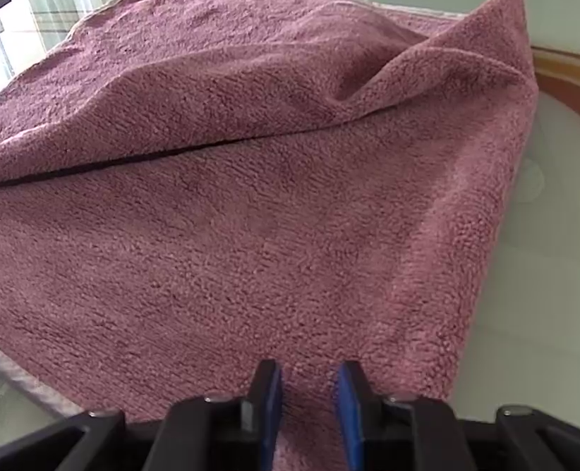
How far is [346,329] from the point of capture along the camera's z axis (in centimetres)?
14.9

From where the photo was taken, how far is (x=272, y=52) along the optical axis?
0.21 meters

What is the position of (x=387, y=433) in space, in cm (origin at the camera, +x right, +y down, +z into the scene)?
(1.6, 3.4, 8.3)

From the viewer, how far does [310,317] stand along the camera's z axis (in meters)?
0.15

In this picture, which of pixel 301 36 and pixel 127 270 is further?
pixel 301 36

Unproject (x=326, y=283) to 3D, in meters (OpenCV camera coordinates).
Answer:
(0.011, 0.015, 0.162)

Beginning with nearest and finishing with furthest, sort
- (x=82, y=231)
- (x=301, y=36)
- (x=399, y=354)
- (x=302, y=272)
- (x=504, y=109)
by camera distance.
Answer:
(x=399, y=354), (x=302, y=272), (x=82, y=231), (x=504, y=109), (x=301, y=36)

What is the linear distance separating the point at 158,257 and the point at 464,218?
0.343 feet

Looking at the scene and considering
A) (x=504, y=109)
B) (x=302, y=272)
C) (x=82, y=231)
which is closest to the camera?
(x=302, y=272)

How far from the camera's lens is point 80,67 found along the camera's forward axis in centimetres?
33.1

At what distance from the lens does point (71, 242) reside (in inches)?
7.28

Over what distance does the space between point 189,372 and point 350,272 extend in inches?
2.30

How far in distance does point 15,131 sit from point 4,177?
0.333ft

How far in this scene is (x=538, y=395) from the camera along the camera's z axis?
149 mm

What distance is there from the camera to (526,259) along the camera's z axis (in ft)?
0.61

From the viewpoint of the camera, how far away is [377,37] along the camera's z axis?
0.23m

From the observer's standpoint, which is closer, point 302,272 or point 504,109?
point 302,272

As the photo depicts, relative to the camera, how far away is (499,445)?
75 millimetres

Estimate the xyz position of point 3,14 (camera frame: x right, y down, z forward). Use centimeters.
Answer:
(-32.1, -24.8, 48.5)

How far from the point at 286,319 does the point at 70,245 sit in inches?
3.49

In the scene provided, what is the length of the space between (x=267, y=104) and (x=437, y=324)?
4.24 inches

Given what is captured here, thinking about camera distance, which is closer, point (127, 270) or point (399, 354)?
point (399, 354)

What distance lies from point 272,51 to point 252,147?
46 mm
